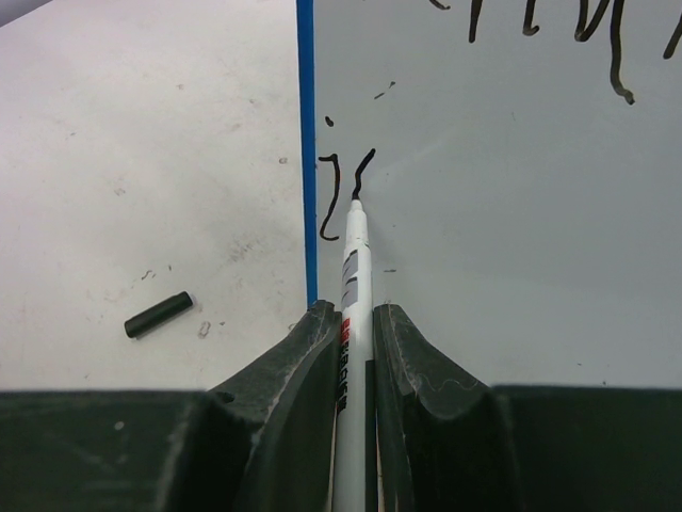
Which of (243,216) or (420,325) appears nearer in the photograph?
(420,325)

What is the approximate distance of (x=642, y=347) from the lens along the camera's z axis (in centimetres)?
18.5

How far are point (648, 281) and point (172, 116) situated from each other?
1.225 ft

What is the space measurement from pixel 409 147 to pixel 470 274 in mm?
63

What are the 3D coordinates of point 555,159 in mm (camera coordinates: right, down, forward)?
(72, -32, 151)

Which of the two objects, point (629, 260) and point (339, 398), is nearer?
point (339, 398)

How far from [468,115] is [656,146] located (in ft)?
0.192

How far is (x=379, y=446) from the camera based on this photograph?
102 millimetres

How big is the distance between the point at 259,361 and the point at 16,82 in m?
0.487

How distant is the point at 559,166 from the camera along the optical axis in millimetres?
152

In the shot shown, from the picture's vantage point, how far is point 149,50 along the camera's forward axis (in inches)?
17.84

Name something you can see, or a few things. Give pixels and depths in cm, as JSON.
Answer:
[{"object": "marker", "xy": [354, 256], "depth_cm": 15.9}]

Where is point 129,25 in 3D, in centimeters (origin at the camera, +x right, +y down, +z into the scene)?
(-21.5, -23.5, 47.8)

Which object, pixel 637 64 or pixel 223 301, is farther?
pixel 223 301

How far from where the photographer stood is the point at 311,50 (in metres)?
0.159

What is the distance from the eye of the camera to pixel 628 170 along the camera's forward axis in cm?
14.3

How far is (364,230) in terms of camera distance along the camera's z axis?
0.171 m

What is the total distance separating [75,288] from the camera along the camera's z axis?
0.321m
